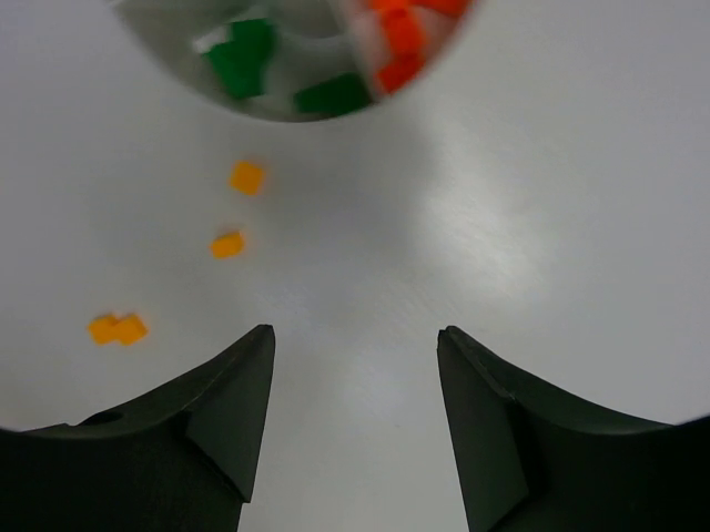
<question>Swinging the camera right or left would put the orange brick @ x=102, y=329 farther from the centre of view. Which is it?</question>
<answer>right</answer>
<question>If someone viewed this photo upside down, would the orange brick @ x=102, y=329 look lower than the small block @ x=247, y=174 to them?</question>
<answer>no</answer>
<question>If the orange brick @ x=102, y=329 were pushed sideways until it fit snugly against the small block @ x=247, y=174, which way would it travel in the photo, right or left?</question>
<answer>right</answer>
